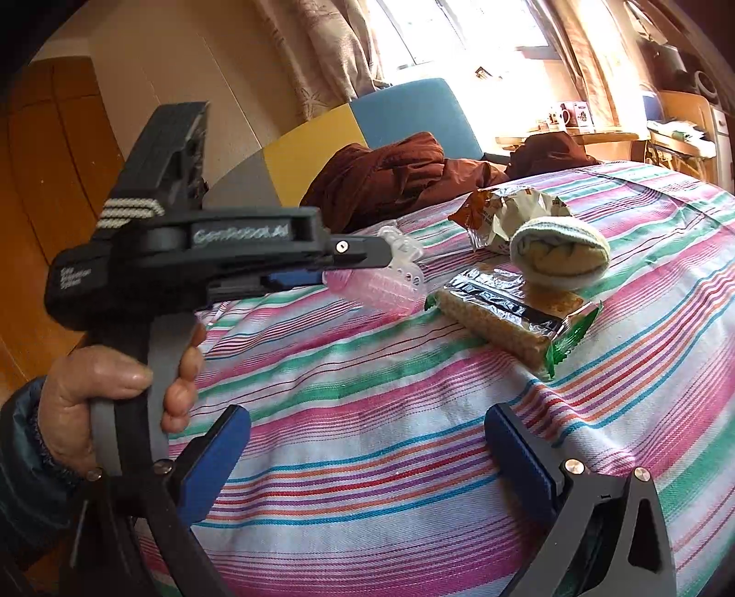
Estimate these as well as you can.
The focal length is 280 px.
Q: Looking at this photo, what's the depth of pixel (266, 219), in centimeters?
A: around 8.9 centimeters
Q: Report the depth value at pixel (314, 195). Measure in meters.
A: around 0.505 meters
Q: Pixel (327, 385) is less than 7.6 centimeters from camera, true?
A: no
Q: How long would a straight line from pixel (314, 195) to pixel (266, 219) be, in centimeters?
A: around 47.1 centimeters
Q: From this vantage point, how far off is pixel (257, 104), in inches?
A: around 36.9 inches
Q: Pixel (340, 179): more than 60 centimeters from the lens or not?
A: no
